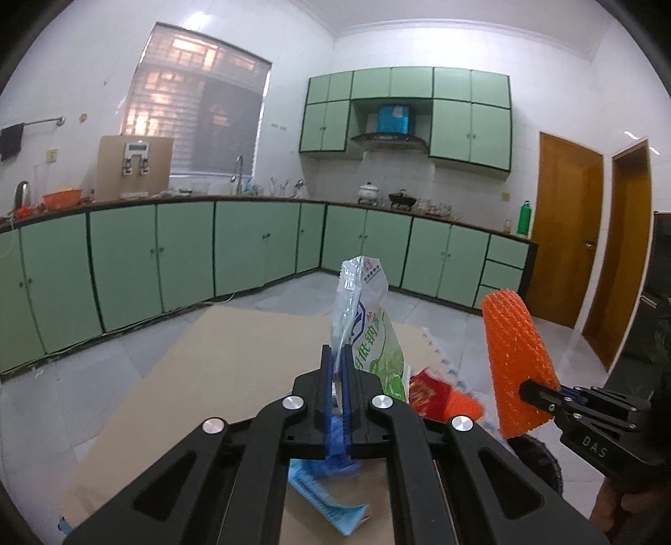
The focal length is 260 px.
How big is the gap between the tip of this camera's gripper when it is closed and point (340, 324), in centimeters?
1.7

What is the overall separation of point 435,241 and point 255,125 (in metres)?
2.058

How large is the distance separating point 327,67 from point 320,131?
1.232m

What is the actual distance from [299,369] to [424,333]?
0.322 m

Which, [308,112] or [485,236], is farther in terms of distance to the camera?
[308,112]

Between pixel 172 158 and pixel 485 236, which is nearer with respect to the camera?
pixel 172 158

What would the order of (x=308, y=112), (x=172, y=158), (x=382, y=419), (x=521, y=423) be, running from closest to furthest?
(x=382, y=419), (x=521, y=423), (x=172, y=158), (x=308, y=112)

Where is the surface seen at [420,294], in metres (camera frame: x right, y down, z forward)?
(0.791, 0.083, 2.315)

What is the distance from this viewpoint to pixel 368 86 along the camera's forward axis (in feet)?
6.922

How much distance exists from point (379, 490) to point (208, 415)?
24.2cm

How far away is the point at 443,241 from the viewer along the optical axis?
209.8 cm

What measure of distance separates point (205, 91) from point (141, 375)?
7.112 feet

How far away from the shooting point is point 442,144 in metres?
1.954

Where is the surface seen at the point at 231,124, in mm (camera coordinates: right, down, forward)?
(-956, -1468, 1870)

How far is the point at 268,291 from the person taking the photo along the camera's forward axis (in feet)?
6.932

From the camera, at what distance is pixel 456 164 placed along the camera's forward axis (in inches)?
81.15

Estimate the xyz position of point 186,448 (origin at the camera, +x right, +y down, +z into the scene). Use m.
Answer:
(-0.042, 0.046, 0.053)

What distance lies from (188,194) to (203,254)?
0.418 metres

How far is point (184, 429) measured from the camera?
0.257m

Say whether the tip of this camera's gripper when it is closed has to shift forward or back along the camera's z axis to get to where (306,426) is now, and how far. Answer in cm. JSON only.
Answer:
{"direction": "back", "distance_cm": 5.9}

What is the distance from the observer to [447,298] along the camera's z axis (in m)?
2.187

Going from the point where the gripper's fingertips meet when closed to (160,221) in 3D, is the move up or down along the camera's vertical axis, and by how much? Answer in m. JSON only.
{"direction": "up", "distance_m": 0.407}

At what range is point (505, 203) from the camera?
2118 millimetres

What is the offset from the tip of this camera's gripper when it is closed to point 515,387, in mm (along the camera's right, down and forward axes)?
(149, 49, 32)

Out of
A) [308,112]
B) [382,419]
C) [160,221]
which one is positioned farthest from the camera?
[308,112]

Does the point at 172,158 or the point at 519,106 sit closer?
the point at 172,158

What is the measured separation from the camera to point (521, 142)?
71.82 inches
